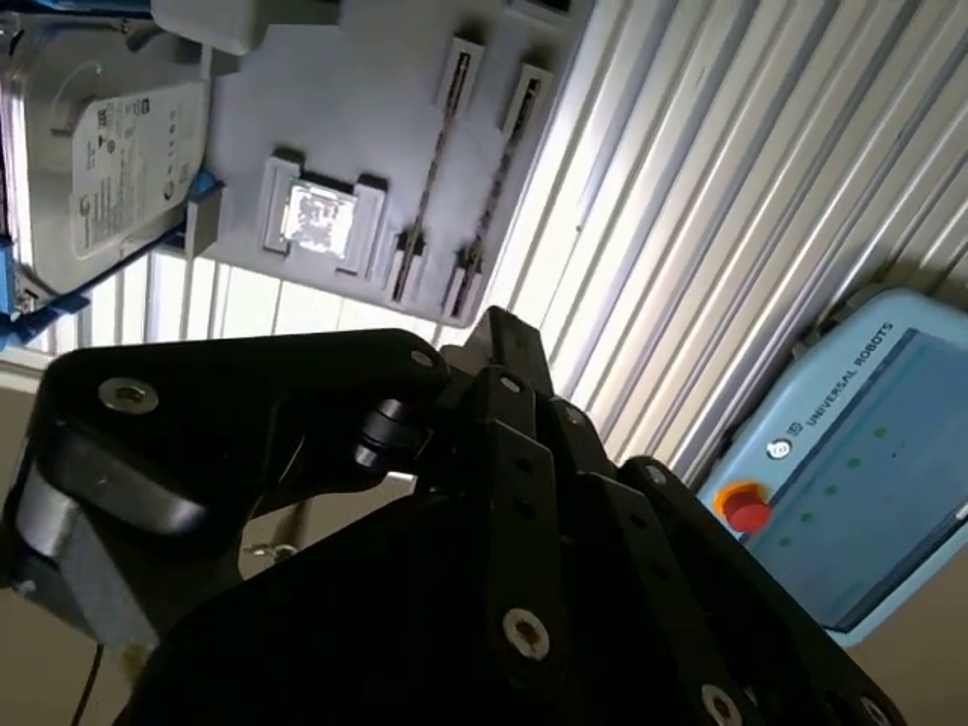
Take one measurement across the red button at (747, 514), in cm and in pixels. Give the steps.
Physical size ≈ 2.9 cm
Edge pixels: (732, 494), (759, 528)
Apparent size = √((759 - 732)² + (528 - 494)²) = 43 px
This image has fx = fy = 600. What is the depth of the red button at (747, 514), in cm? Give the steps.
Distance = focal length · physical size / apparent size = 600 · 2.9 / 43 = 40.5 cm
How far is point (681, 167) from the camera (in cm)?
34.1
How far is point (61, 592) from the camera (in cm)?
7.5
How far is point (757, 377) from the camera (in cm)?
41.4
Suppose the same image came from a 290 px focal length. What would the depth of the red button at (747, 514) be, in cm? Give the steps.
Distance = focal length · physical size / apparent size = 290 · 2.9 / 43 = 19.6 cm
